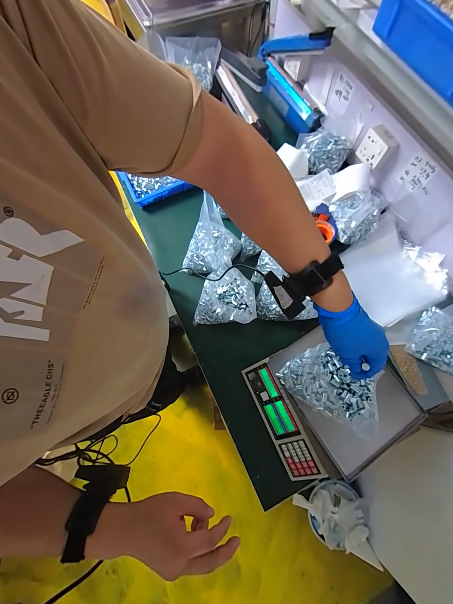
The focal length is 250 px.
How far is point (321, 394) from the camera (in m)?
0.46
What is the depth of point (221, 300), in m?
0.65
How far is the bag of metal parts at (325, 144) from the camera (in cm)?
78.8
